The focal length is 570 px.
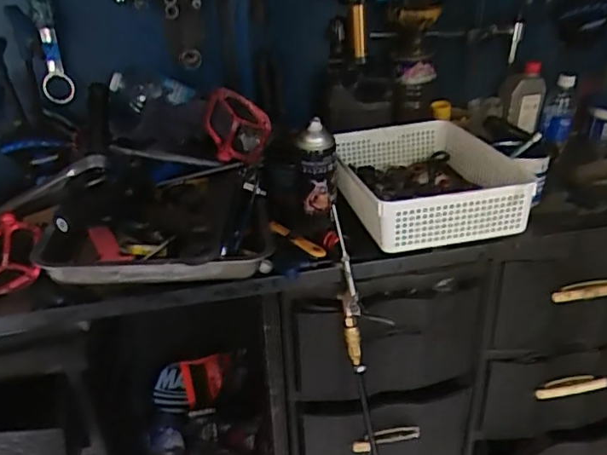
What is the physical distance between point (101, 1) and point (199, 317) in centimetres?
66.6

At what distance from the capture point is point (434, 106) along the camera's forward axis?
107.9 cm

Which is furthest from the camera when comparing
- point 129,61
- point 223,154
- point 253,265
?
point 129,61

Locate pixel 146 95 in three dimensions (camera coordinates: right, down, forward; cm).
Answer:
(-26.7, -22.4, 97.8)

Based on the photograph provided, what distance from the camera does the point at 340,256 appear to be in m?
0.811

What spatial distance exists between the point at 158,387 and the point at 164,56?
2.608 ft

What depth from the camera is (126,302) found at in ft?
2.483

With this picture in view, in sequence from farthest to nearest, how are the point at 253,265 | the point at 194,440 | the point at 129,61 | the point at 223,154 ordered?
the point at 194,440, the point at 129,61, the point at 223,154, the point at 253,265

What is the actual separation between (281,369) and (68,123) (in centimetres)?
55.9

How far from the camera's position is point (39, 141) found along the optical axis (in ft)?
3.327

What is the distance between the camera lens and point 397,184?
1015mm

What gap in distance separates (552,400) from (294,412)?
47.6cm

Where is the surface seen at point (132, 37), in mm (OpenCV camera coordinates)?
(-288, -322, 971)

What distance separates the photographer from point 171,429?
138.1 centimetres

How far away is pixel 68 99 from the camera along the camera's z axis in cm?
98.9

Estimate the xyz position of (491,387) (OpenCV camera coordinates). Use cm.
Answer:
(34.4, 29.3, 105.1)

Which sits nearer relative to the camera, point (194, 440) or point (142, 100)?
point (142, 100)

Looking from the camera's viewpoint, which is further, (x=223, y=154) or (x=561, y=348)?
(x=561, y=348)

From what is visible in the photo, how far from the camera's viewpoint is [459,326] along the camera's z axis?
922 millimetres

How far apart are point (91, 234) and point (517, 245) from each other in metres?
0.613

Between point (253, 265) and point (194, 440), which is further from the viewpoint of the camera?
point (194, 440)

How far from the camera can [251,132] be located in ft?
3.462

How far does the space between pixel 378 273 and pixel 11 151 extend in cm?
67.6
